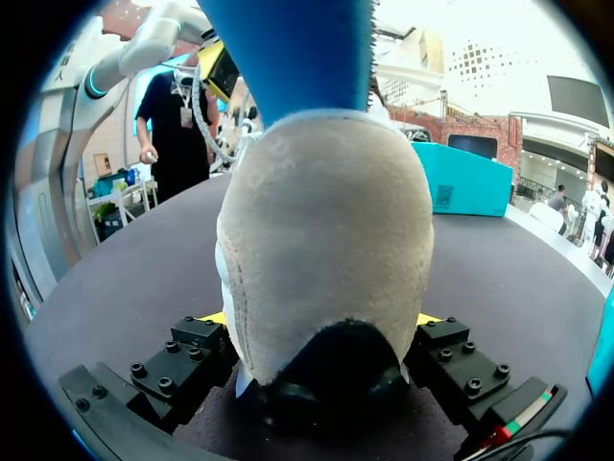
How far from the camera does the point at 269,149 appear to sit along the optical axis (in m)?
0.046

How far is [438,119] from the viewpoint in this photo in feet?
15.997

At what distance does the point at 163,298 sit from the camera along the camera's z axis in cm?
13.5

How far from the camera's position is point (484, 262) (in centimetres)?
19.9

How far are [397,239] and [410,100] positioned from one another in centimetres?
739.7

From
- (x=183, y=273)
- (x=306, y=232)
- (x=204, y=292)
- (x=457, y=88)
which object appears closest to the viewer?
(x=306, y=232)

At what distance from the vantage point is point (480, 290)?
15.4cm

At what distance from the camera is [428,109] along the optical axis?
4918 millimetres

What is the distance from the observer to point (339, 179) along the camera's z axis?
0.045 meters

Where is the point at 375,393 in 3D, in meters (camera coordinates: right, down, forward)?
(0.017, 0.050, 0.048)

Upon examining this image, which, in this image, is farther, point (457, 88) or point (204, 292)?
point (457, 88)

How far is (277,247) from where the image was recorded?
1.91 inches

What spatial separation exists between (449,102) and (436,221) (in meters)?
6.861

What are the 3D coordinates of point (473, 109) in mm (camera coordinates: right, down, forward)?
(4594, -3803, 3876)

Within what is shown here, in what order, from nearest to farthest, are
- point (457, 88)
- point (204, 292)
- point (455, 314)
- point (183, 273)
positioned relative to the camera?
1. point (455, 314)
2. point (204, 292)
3. point (183, 273)
4. point (457, 88)

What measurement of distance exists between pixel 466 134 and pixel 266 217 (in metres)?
6.992

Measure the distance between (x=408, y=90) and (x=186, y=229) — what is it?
24.417 feet

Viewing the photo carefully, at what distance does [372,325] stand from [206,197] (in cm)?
51.9

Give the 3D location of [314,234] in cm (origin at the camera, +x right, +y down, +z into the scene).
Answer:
(-0.2, 0.0, 4.7)

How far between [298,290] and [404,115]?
737.6cm

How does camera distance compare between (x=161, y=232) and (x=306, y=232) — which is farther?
(x=161, y=232)

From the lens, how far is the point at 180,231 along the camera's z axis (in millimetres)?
262

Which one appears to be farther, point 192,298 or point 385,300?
point 192,298
